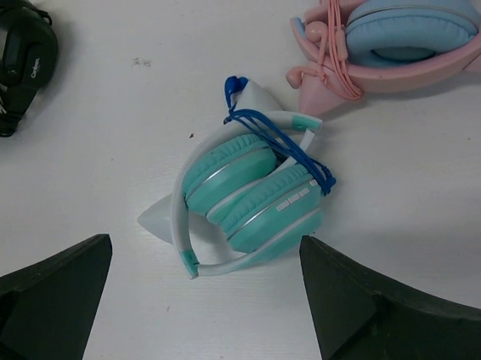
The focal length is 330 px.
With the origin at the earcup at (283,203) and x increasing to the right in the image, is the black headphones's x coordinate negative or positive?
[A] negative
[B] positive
A
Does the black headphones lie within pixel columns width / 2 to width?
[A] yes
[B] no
B
